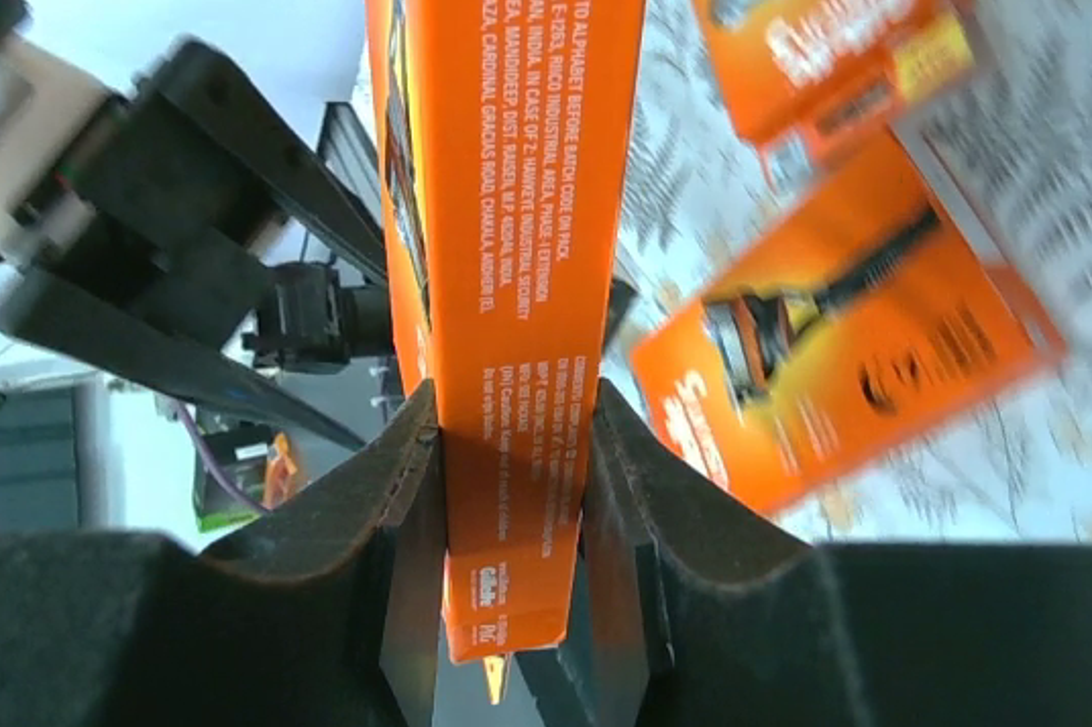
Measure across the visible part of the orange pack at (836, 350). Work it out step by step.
Actual size ≈ 9.8 cm
Opposite edges: (760, 243), (900, 441)
Size in pixels = √((900 - 760)² + (441 - 243)²) = 242 px
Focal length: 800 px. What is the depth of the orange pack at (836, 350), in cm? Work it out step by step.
Depth = focal length · actual size / size in pixels = 800 · 9.8 / 242 = 32.4 cm
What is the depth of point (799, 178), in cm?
33.6
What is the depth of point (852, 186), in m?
0.304
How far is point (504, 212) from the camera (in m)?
0.092
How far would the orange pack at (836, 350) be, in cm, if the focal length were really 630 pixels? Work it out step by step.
Depth = focal length · actual size / size in pixels = 630 · 9.8 / 242 = 25.5 cm
